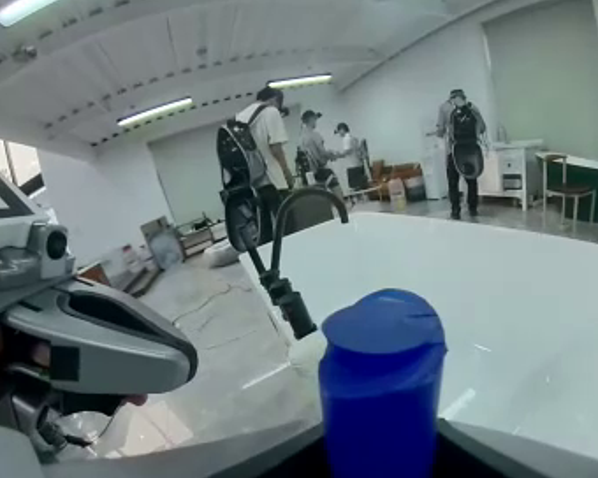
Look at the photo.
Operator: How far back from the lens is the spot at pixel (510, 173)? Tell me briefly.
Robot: I'd estimate 2.5 m.
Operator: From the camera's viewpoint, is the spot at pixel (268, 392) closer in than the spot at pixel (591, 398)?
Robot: No.
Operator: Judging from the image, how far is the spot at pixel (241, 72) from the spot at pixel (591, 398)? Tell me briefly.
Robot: roughly 5.2 m
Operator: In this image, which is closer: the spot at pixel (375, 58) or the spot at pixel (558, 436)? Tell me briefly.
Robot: The spot at pixel (558, 436), by the look of it.
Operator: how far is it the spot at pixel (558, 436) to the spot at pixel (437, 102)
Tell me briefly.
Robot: About 4.8 m apart.
